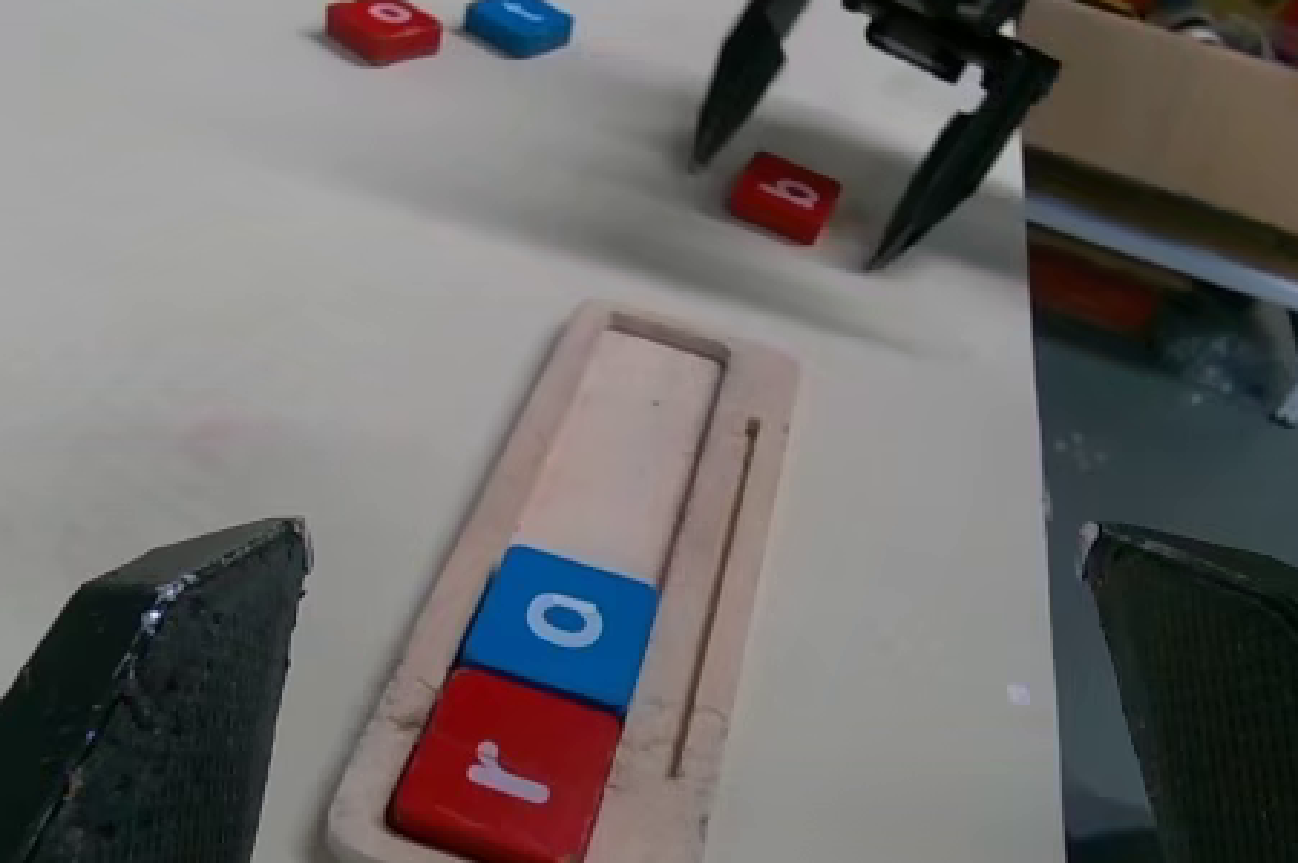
Q: At the same distance, could all of the wooden tray at (x=640, y=458) be captured in a frame sized to just contain the small blue block at (x=565, y=625)?
A: no
Q: Claim one: the wooden tray at (x=640, y=458) is bigger than the small blue block at (x=565, y=625). Claim two: the small blue block at (x=565, y=625) is bigger than the wooden tray at (x=640, y=458). Which claim is false, claim one or claim two?
A: claim two
